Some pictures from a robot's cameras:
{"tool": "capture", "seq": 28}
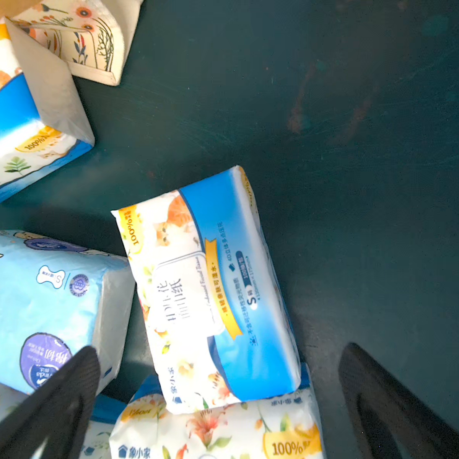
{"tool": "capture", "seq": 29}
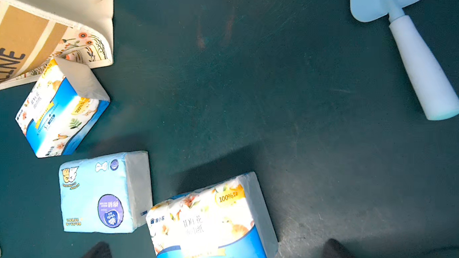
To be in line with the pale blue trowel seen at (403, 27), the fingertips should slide 7.7 in to the right.
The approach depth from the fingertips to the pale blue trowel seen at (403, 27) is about 7.4 in.
